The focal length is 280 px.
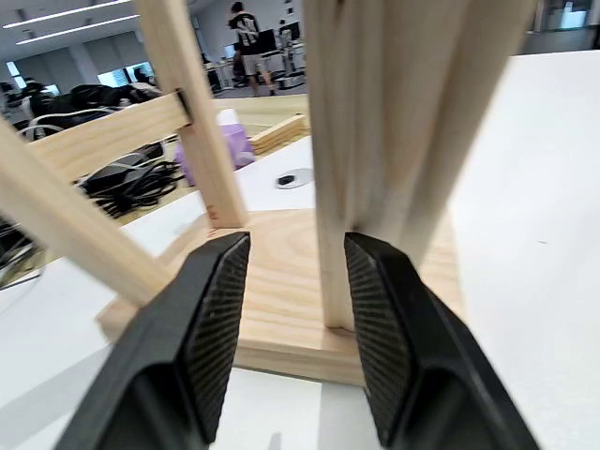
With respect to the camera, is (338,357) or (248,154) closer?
(338,357)

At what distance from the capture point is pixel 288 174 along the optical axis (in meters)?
0.43

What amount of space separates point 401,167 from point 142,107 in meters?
0.19

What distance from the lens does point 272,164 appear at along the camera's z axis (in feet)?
1.61

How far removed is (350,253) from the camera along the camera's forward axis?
84mm

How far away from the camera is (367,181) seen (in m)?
0.09

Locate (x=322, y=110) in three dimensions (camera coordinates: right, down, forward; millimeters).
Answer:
(7, -36, 82)

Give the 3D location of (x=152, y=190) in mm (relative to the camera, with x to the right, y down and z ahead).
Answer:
(-257, -75, 499)

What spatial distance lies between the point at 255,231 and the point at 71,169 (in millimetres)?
144

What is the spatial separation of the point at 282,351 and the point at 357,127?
0.12m

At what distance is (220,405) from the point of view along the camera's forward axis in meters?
0.07

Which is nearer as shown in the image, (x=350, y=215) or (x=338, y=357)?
(x=350, y=215)

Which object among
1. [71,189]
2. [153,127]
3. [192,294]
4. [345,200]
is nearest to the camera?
[192,294]

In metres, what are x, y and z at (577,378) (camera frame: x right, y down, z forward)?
(0.135, 0.070, 0.135)

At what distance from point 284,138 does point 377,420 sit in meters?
0.55

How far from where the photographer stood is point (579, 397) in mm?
129

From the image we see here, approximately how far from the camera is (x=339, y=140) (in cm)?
8.4

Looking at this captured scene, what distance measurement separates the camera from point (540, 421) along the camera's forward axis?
126mm

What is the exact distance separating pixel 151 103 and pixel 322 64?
172 mm

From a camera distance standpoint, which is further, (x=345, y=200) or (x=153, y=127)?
(x=153, y=127)

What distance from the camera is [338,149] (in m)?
0.09

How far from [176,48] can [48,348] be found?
0.860ft

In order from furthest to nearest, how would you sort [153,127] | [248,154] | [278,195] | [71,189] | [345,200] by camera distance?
[248,154] > [278,195] > [153,127] > [71,189] > [345,200]
